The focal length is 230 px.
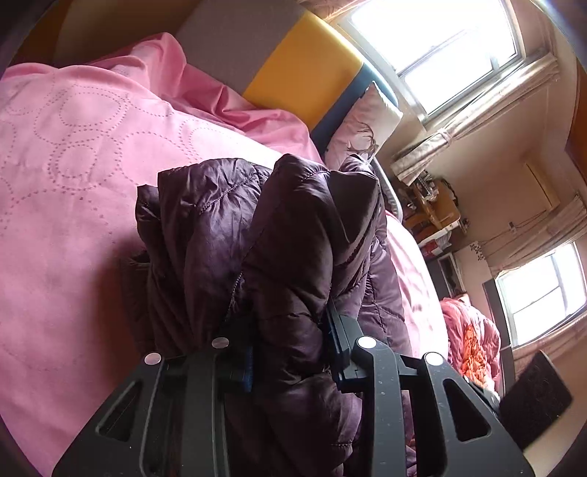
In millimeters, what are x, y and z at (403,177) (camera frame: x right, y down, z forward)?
(828, -509, 1505)

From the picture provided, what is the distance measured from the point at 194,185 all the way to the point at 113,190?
0.393 feet

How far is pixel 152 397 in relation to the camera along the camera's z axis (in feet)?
0.152

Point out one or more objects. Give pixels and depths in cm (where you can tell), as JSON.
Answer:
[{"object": "purple puffer jacket", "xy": [279, 257], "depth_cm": 9.5}, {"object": "pink bedspread", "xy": [73, 191]}]

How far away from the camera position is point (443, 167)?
5.762ft

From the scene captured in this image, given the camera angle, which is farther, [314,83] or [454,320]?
[454,320]

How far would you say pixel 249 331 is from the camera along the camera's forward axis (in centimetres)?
8.8

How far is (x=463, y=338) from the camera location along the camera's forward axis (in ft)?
2.948

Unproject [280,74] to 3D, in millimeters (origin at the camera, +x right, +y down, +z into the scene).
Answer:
(-51, -650, 679)

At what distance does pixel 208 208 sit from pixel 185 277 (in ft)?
0.136

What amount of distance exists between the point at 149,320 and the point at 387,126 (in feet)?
3.702

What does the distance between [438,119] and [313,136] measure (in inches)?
47.52

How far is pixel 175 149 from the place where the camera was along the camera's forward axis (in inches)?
9.38

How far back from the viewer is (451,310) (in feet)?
3.083

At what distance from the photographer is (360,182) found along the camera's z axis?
0.104 m

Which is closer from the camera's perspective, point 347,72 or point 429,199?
point 347,72

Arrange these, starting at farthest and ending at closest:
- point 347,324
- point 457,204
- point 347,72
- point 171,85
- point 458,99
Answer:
point 457,204
point 458,99
point 347,72
point 171,85
point 347,324

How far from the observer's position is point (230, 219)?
0.420ft
